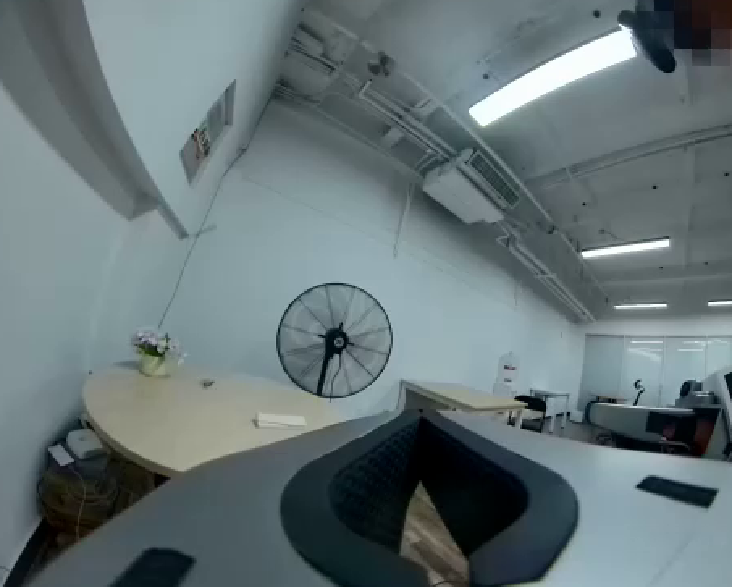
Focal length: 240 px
I need to know which is nearer the camera, point 540,201 or the standing fan located at 335,340. Use a full sentence.
Weighing point 540,201 against the standing fan located at 335,340 for camera distance, the nearer is the standing fan located at 335,340.
The standing fan located at 335,340 from point 273,371, distance? I need it in cm. Use a full sentence.
The actual distance between the standing fan located at 335,340 and point 273,371 is close to 84 cm.
Along the viewing direction, how far away is point 209,298? I need it in cm. Use a full sentence.
From where the picture was taken, point 209,298 is about 194 cm away.
Give me the depth of point 273,371. I need it in cm. Use a full sentence.
The distance between the lens and point 273,371 is 215 cm.
I'd like the distance from the camera to point 387,157. I need it in cm. Use a full sentence.
Looking through the camera, point 387,157 is about 273 cm away.
